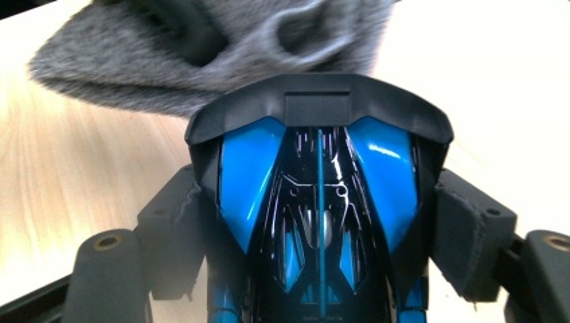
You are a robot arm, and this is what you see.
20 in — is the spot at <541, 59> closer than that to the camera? yes
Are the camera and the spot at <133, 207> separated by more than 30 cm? no
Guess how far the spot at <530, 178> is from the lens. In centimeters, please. 19.6 cm
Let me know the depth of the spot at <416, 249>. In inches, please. 2.9 in
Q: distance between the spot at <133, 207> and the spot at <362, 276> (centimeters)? 18.3 cm
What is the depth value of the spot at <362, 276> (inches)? 2.9 in
